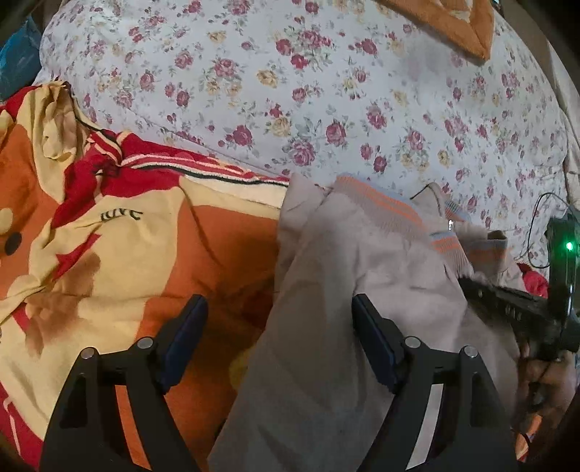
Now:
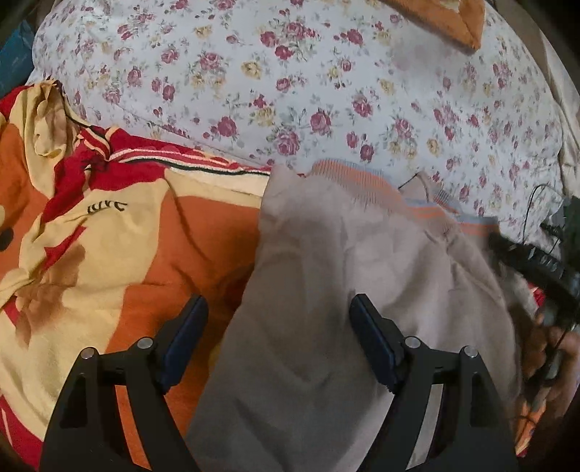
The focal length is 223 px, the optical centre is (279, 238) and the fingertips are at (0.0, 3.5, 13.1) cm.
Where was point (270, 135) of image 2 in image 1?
[286, 146]
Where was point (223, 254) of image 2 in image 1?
[242, 266]
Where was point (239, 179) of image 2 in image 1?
[255, 189]
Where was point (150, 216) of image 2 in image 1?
[166, 226]
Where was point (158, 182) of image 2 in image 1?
[173, 190]
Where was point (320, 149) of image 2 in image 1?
[335, 160]
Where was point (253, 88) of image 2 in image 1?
[269, 97]
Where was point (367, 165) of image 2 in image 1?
[380, 176]
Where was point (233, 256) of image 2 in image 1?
[252, 269]
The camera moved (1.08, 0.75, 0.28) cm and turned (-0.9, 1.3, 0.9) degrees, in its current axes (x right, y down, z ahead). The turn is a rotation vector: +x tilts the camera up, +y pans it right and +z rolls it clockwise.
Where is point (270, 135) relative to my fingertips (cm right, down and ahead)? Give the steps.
Same point in image 1: (286, 146)
Lens distortion: small
Without the rotation = (286, 146) rotated by (0.9, -1.3, -0.9) degrees = (279, 142)
Shift in x = 279 - 270 = 9 px, too small to triangulate
Depth by eye ~ 24.0 cm
Right of the camera ~ -1.1 cm
Down from the camera ~ -11.9 cm
Offset = (right, down, depth) - fingertips = (-1.1, -11.9, 24.0) - (0.0, 3.5, 13.1) = (-1.1, -15.4, 10.9) cm
Between the fingers? no
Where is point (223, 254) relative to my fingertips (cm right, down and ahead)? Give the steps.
Same point in image 1: (242, 266)
Lens distortion: small
Without the rotation = (242, 266) rotated by (0.9, -1.3, -0.9) degrees = (237, 263)
Shift in x = 237 - 223 = 14 px
Pixels from centre = 237 - 279 = -42 px
Depth = (focal length * move right - pixels from centre * move ahead) / shift = (223 * 1.08 - (-42) * 0.28) / 14 = (240.84 - (-11.76)) / 14 = 252.6 / 14 = 18.0 cm
Right of the camera = (x - centre x) * depth / focal length = (223 - 279) * 18.0 / 223 = -4.5 cm
Down from the camera = (y - centre y) * depth / focal length = (254 - 238) * 18.0 / 223 = 1.3 cm
Offset = (right, down, depth) - fingertips = (-4.5, 1.3, 18.0) - (0.0, 3.5, 13.1) = (-4.5, -2.2, 4.9) cm
Between the fingers? no
